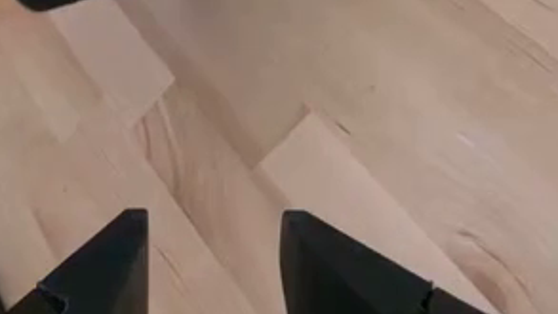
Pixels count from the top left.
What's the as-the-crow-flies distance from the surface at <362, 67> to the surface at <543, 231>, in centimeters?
about 11.0 cm
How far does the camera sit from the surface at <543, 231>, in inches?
about 11.1 in
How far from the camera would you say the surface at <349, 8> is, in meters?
about 0.334 m
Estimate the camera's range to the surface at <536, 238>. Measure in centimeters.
about 28.2 cm
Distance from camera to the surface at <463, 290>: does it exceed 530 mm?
no
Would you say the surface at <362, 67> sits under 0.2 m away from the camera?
no
